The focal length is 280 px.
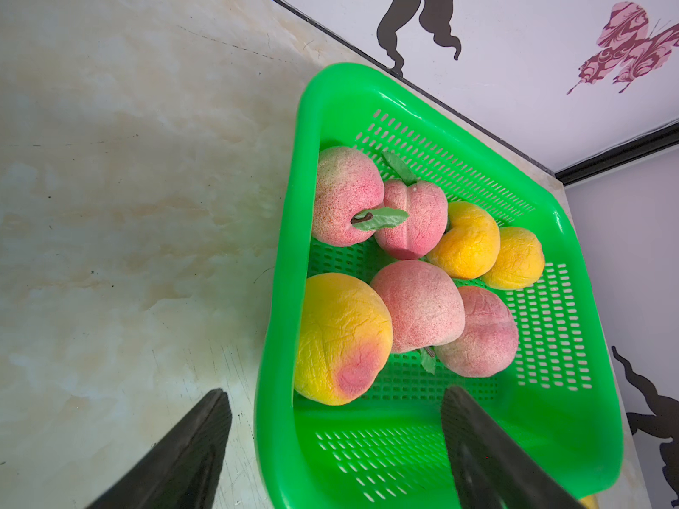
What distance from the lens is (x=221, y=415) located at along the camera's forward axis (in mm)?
93

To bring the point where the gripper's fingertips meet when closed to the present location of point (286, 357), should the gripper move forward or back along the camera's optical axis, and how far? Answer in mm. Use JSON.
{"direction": "forward", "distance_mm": 24}

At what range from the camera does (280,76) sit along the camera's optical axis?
277 mm

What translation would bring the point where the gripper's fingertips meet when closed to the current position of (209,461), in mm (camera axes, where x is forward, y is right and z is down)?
(-12, -36, 10)

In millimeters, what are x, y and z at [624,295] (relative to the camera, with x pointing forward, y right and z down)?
(630, 610, 81)

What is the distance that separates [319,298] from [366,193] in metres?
0.08

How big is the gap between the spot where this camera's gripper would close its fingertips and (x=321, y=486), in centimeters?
5.6

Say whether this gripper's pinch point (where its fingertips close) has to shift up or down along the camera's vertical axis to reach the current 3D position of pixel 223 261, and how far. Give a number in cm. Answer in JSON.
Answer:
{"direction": "up", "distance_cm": 4.3}

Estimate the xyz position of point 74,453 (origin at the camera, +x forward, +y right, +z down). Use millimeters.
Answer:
(144, -135, 95)

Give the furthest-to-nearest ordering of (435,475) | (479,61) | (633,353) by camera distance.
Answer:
(633,353)
(479,61)
(435,475)

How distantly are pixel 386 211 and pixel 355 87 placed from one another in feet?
0.27

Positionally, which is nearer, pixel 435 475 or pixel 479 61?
pixel 435 475

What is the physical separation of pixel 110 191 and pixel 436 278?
0.23 meters

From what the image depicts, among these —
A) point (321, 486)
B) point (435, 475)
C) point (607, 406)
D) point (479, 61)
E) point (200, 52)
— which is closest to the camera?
point (321, 486)

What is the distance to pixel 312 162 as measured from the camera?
15.3 cm

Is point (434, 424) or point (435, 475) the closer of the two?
point (435, 475)

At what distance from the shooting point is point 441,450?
218 millimetres

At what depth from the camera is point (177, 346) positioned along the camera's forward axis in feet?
0.59

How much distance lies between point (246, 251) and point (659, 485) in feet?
2.80

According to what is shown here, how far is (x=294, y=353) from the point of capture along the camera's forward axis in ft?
0.41

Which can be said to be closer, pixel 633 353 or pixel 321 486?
pixel 321 486

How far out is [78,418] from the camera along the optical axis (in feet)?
0.48

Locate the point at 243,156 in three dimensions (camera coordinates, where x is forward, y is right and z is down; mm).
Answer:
(235, -81, -77)

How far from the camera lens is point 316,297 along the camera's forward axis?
0.566 feet

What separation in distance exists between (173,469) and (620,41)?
2.197 ft

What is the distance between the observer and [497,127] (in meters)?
0.56

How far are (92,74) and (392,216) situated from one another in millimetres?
230
